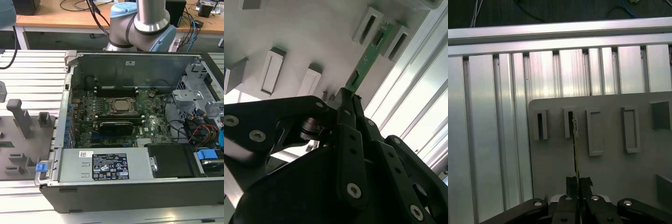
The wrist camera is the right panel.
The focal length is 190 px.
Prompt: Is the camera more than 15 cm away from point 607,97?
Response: Yes.

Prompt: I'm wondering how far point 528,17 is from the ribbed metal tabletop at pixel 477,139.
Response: 103.4 cm.

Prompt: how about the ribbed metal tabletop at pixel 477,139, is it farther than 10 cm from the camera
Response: Yes.

